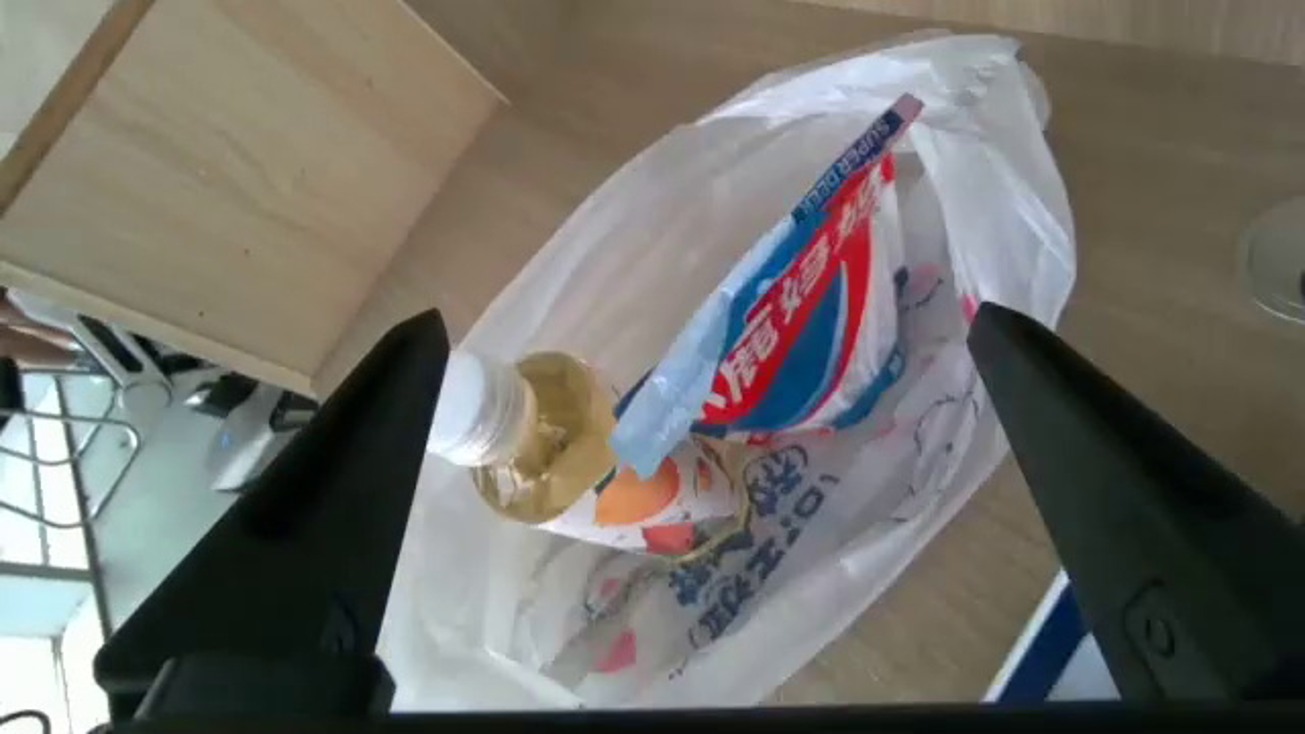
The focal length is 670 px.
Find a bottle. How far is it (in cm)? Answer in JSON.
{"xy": [523, 421], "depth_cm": 23.8}
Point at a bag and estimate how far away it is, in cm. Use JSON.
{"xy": [537, 620], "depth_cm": 37.3}
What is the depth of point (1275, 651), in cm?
6.1
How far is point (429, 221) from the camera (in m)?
0.64
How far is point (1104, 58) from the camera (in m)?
0.35
